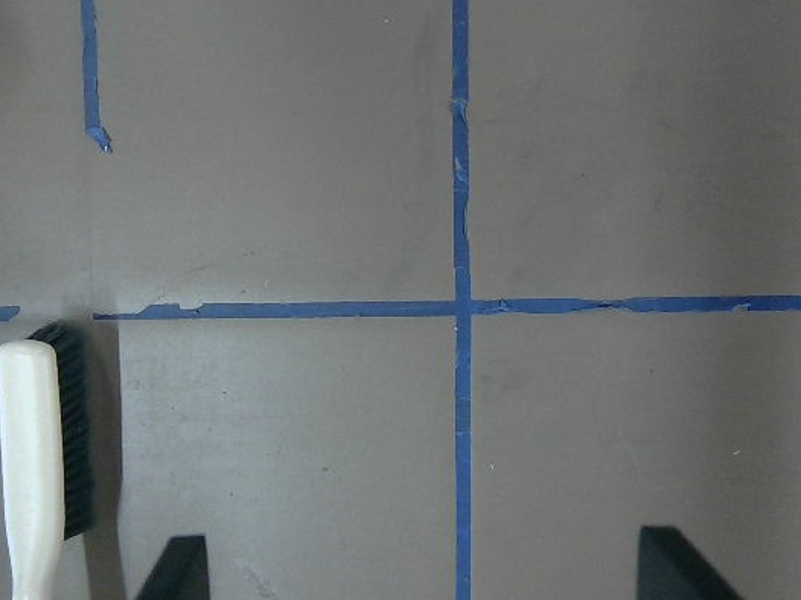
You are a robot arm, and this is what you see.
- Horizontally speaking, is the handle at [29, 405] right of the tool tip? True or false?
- False.
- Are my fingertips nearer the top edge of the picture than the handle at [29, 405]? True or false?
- False.
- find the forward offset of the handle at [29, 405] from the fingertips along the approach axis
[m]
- 0.267 m.
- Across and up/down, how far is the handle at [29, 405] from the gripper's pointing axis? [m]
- Left by 0.217 m, down by 0.041 m.
